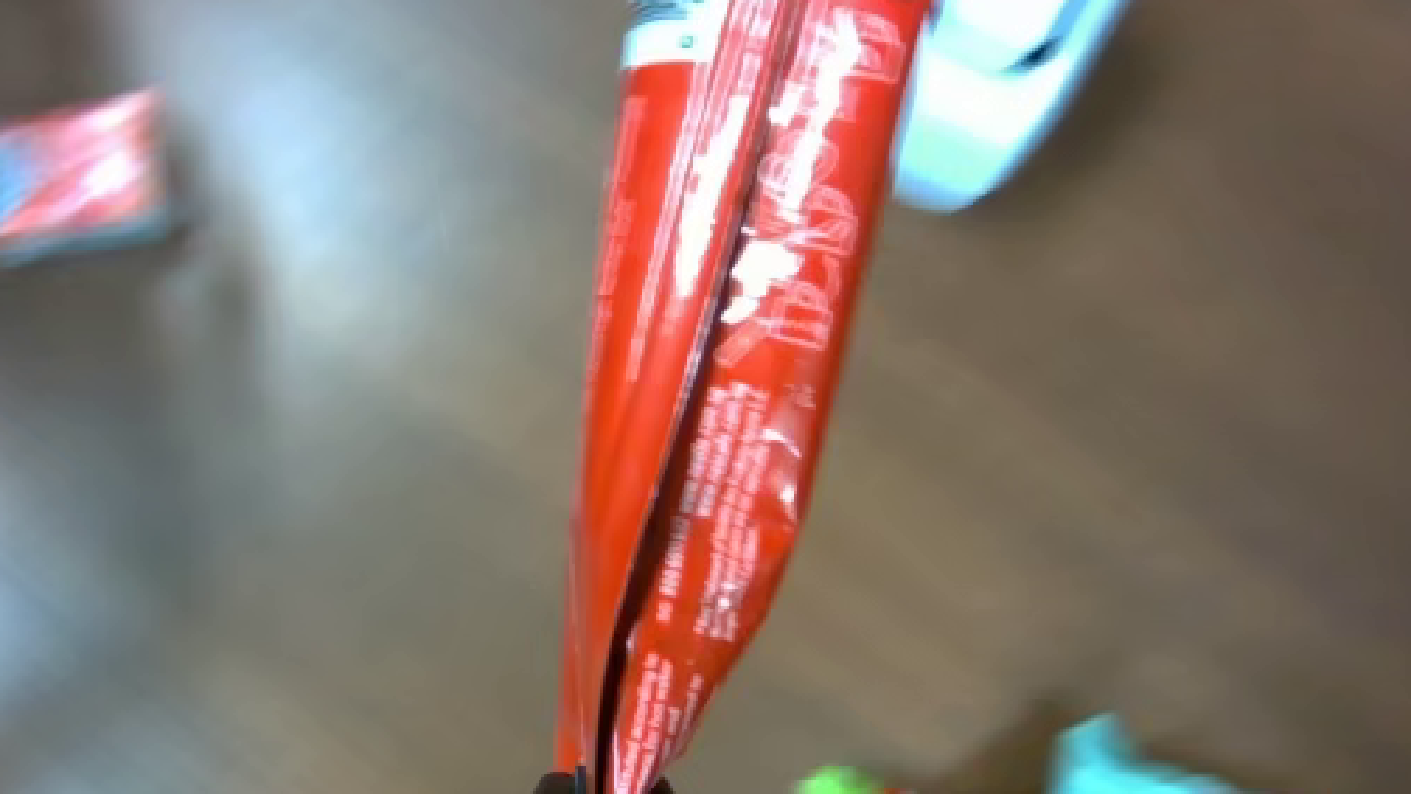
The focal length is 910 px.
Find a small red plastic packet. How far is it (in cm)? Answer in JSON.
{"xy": [63, 172], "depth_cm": 36.6}
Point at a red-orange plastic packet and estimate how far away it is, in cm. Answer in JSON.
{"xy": [680, 346], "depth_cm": 7.6}
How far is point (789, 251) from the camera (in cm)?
7.6
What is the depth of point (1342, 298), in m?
0.379
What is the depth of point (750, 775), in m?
0.370
